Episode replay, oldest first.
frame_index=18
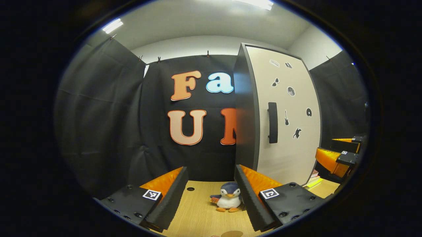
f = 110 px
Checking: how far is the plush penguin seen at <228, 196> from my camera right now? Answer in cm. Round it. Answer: Around 36 cm.
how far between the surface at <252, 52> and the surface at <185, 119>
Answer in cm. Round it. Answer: Around 69 cm.
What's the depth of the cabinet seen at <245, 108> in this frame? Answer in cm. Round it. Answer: Around 45 cm.
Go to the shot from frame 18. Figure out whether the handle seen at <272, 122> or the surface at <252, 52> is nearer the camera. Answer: The handle seen at <272, 122>.
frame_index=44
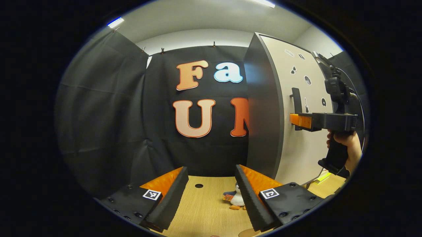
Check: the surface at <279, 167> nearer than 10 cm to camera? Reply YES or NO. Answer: NO.
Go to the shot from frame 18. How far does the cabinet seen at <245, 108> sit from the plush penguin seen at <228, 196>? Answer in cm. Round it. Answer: Around 47 cm.
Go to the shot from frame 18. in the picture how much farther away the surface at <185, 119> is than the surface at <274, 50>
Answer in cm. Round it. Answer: Around 47 cm.
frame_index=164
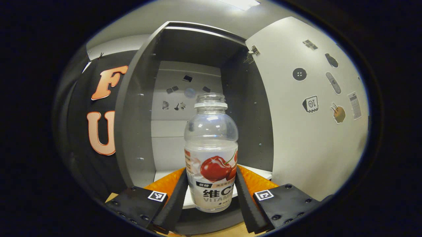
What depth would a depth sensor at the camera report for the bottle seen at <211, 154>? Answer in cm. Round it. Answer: Around 9 cm.
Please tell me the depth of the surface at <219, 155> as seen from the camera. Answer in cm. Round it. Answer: Around 9 cm.
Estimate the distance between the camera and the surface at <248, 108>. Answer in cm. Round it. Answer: Around 38 cm.
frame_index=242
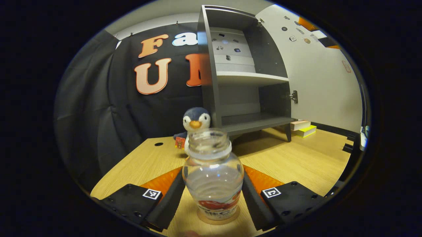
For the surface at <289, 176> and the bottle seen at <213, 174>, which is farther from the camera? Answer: The surface at <289, 176>.
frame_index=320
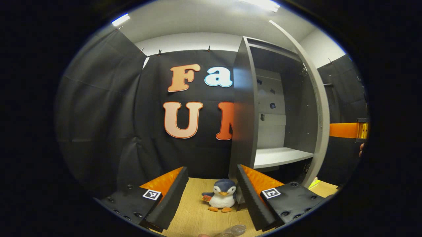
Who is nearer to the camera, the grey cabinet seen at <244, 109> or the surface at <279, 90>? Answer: The grey cabinet seen at <244, 109>.
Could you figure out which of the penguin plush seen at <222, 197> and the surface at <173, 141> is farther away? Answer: The surface at <173, 141>.
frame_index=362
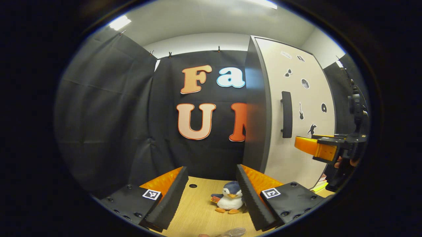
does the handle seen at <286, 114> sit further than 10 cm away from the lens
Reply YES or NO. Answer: YES.
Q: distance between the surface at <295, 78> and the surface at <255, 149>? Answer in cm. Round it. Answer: Around 34 cm.
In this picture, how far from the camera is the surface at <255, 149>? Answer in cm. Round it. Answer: Around 36 cm.
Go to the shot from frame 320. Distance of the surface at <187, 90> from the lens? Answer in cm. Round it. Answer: Around 80 cm.
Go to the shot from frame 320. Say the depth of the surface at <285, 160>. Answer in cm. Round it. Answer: Around 30 cm.
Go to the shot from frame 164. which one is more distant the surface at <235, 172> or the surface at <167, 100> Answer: The surface at <167, 100>.
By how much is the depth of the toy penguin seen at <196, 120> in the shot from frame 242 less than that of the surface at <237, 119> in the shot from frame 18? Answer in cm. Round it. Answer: 29 cm.
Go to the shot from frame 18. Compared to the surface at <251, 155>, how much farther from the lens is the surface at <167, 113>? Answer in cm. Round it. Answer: Around 48 cm.
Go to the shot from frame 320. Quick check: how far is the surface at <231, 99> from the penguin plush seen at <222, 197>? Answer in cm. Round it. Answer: Around 73 cm.
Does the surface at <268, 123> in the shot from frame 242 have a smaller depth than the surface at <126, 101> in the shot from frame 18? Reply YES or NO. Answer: YES.
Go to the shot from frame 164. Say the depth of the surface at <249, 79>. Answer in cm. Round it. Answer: Around 36 cm.
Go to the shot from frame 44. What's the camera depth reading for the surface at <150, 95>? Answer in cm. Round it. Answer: Around 76 cm.
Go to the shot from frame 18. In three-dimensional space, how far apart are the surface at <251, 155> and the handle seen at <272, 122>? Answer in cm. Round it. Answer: Around 16 cm.
